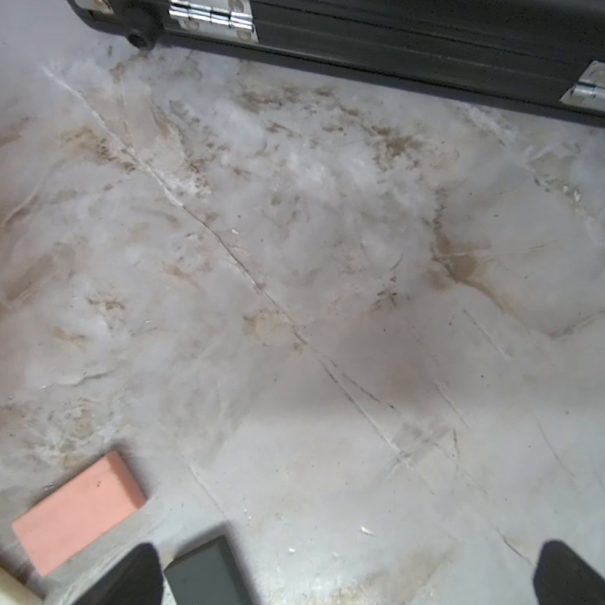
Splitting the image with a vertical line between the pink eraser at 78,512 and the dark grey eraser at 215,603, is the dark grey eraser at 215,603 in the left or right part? Right
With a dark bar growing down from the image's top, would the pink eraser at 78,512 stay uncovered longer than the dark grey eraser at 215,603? No
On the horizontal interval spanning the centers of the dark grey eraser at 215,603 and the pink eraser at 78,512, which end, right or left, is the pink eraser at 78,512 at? Left
